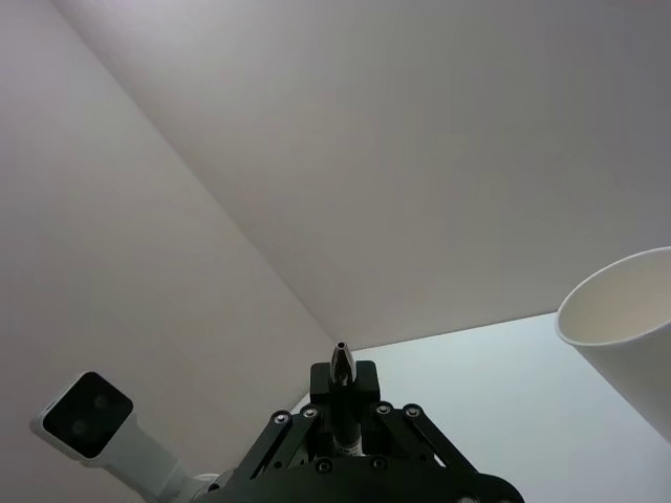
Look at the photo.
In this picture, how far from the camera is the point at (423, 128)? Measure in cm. It's about 46.7 cm away.
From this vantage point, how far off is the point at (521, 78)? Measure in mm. I'd estimate 367 mm.
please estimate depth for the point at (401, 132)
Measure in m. Estimated at 0.490 m.
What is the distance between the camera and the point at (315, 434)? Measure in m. About 0.143 m from the camera.
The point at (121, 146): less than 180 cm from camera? yes
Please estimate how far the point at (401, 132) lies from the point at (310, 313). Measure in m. Just about 0.529 m.
